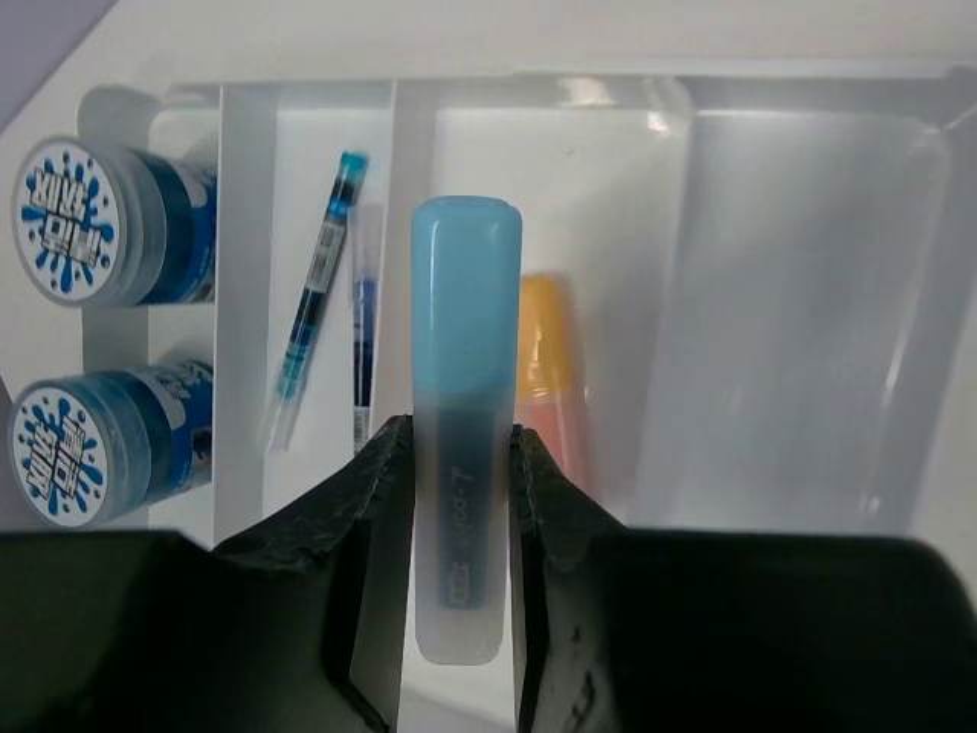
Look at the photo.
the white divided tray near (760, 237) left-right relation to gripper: Right.
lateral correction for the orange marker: Right.
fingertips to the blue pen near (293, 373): 14.9 cm.
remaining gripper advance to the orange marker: 5.1 cm.
